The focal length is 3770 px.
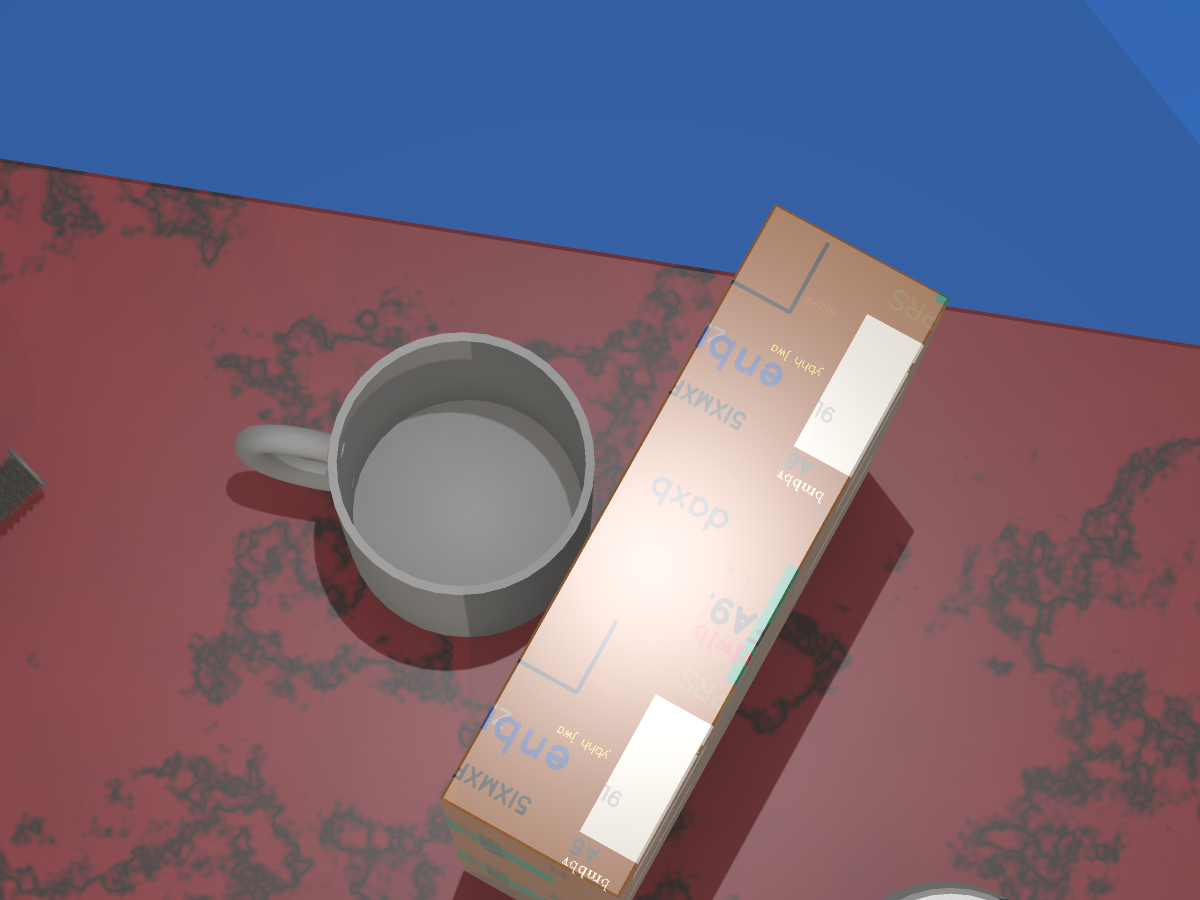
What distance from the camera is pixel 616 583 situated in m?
1.075

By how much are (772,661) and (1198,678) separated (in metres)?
0.154

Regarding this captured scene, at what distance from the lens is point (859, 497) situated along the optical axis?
4.504ft

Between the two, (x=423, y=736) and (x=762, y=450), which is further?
(x=423, y=736)

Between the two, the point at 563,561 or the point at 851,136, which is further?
the point at 851,136

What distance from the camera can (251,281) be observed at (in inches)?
54.51

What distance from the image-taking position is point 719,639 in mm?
1072

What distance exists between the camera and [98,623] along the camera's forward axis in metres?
1.361

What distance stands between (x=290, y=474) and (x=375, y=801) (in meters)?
0.121

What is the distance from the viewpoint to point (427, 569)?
4.469 ft

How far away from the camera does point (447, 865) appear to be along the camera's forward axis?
1.347 meters

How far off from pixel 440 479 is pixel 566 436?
58 millimetres

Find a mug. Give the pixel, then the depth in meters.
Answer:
[450, 480], 1.368 meters

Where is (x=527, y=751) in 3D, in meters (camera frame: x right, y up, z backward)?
(-0.020, -0.085, -1.066)

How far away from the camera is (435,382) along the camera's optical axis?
1.334m

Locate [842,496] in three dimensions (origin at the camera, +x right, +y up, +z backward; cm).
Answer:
(7.1, -1.4, -111.1)

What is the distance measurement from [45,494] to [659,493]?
36.3 cm

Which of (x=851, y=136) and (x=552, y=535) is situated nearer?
(x=552, y=535)
